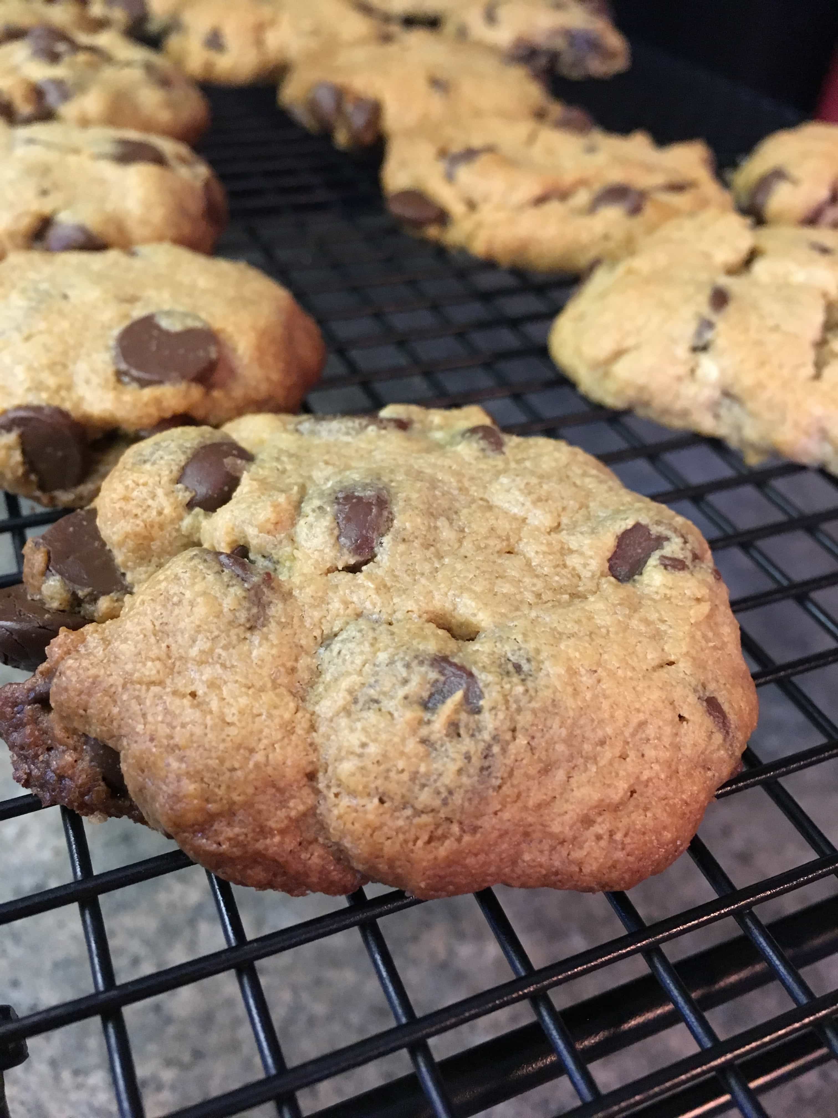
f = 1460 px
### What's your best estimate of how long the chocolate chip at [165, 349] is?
14 mm

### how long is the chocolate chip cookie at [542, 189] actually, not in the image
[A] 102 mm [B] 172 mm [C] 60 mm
[C]

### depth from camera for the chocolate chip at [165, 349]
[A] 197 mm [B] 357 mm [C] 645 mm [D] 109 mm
[A]

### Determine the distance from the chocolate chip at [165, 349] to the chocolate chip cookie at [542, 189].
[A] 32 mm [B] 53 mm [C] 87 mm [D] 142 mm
[C]

